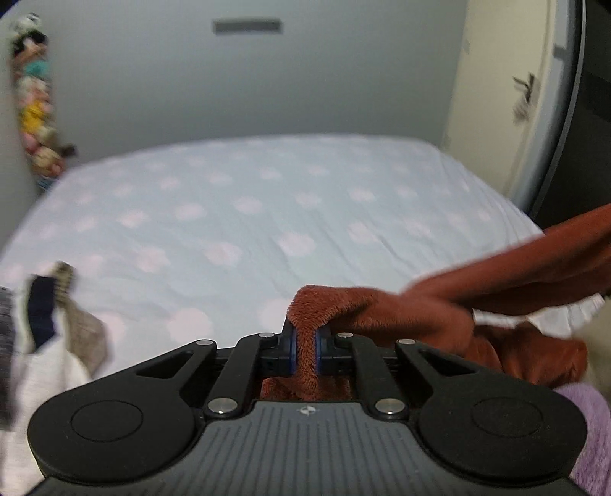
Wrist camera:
Depth to point 215,157, please.
86.1 cm
Report the depth value at point 243,211.
61.8 cm
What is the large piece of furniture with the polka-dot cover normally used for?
It is a bed, which is normally used for sleeping or resting.
How far back from the lens is point 362,392?
6.8 cm
Depth of the bed located at 267,213 from the viewer?
61.6 cm
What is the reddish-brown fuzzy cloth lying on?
The bed
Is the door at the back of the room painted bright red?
No, the door is a pale cream or off-white colour.
